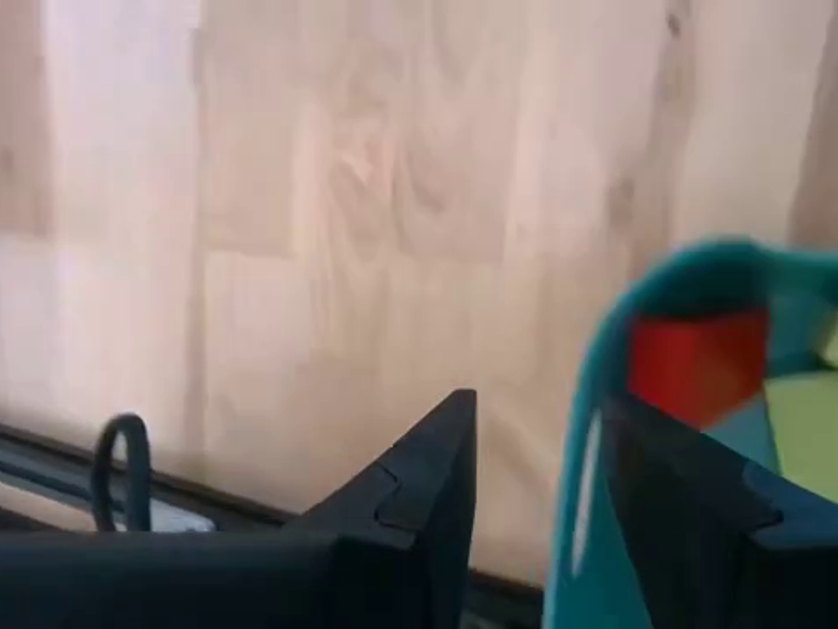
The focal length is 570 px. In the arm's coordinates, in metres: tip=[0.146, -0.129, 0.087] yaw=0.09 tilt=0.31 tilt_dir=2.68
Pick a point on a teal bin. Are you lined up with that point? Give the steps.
Teal bin: at (603, 374)
Where the gripper would land: (585, 322)
Gap right in the image ≈ 0.011 m
Gap up in the image ≈ 0.001 m
Image right, in the arm's axes = (cos(yaw), sin(yaw)) = (cos(0.09), sin(0.09)) = (0.996, 0.090)
Image up, in the arm's axes = (-sin(yaw), cos(yaw)) = (-0.090, 0.996)
Move = gap right × image right + gap up × image up = 0.011 × (0.996, 0.090) + 0.001 × (-0.090, 0.996) = (0.011, 0.002) m
Goal = tip + move = (0.146, -0.129) + (0.011, 0.002) = (0.157, -0.127) m
Distance to move = √(0.011² + 0.002²) = 0.011 m
Lined up (within 0.02 m)? 0.011 < 0.02, so yes
